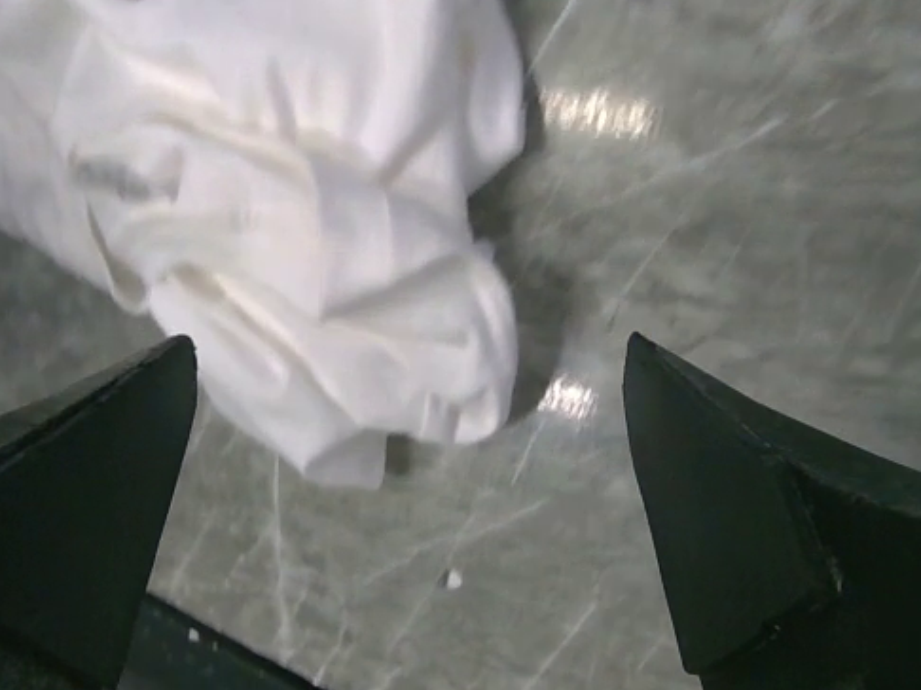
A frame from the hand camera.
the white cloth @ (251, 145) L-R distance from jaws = 60 millimetres left.
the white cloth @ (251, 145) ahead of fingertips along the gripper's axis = 119 millimetres.
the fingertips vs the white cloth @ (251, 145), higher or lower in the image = Lower.
